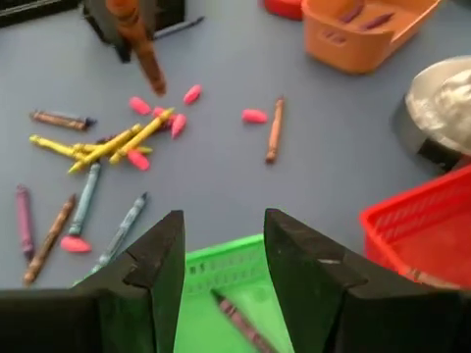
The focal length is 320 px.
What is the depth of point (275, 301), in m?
0.23
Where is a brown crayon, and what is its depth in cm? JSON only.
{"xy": [35, 265], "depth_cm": 27.9}
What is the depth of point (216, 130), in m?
0.34
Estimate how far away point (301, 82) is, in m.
0.36
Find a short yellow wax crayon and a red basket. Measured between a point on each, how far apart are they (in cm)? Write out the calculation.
Short yellow wax crayon: at (162, 118), depth ~ 34.6 cm
Red basket: at (437, 228), depth ~ 24.3 cm
Offset in the image plane ~ 24.4 cm
Depth offset = 34.6 - 24.3 = 10.3 cm
Distance = sqrt(offset in the image plane**2 + depth offset**2) = sqrt(24.4**2 + 10.3**2) = 26.5 cm
